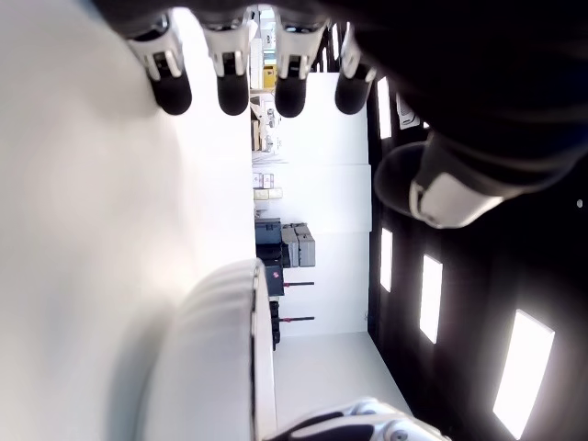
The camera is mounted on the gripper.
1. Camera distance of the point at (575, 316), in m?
Roughly 1.450 meters
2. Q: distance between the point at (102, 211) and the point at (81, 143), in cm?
Roughly 2.0 centimeters
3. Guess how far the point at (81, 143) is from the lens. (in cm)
Roughly 7.8 centimeters
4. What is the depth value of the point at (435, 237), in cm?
Roughly 300.7 centimeters
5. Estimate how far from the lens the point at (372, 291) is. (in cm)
Roughly 416.0 centimeters
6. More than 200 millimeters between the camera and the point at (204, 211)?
Yes
